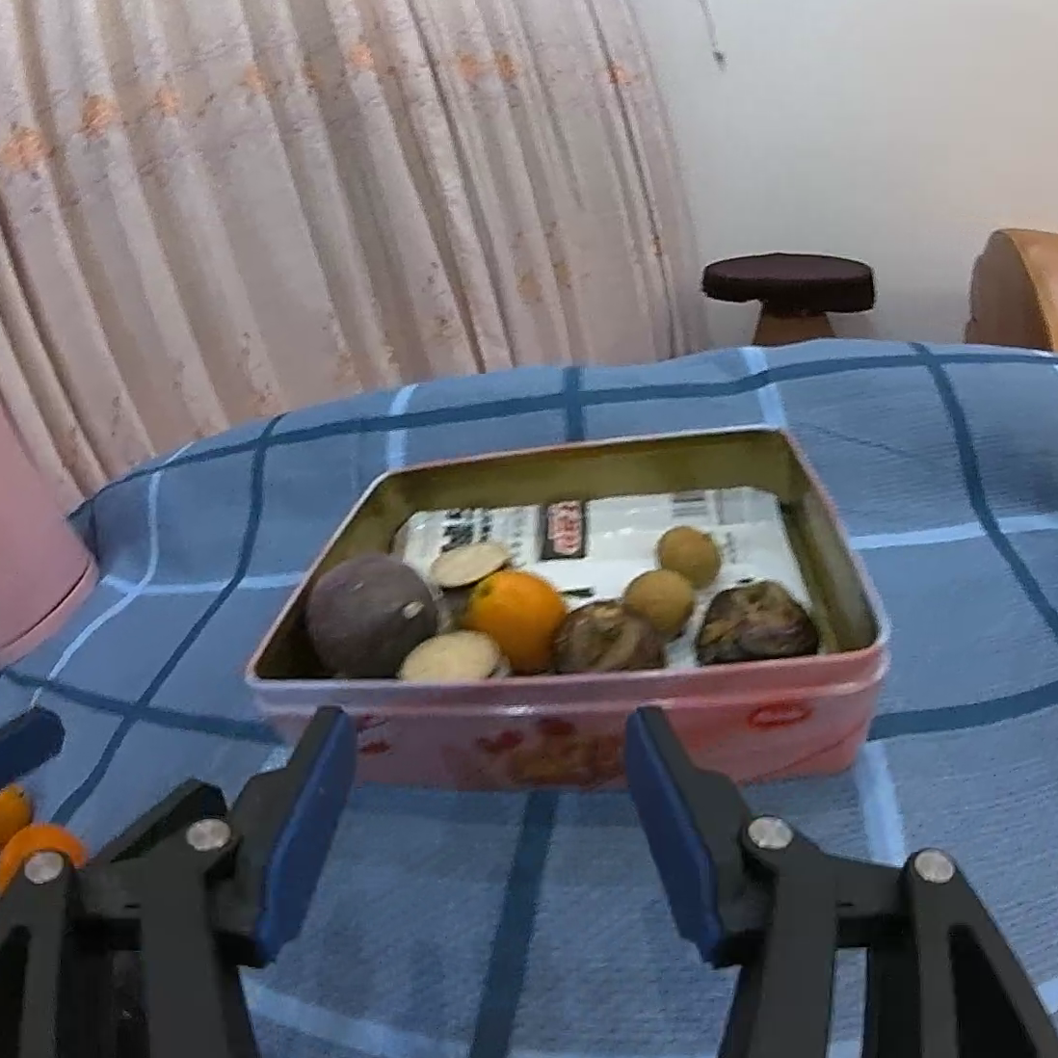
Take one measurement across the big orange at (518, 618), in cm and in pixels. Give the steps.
Actual size: about 2.8 cm
Endpoints: (497, 643), (549, 584)
Size in the image = sqrt((549 - 497)^2 + (643 - 584)^2) = 79 px
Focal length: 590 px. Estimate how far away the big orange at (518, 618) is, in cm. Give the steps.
Depth = focal length * actual size / size in the image = 590 * 2.8 / 79 = 20.9 cm
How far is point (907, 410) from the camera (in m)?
0.24
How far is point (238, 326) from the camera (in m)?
1.04
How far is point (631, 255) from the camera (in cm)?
185.0
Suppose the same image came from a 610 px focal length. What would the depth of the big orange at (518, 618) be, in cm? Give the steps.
Depth = focal length * actual size / size in the image = 610 * 2.8 / 79 = 21.6 cm
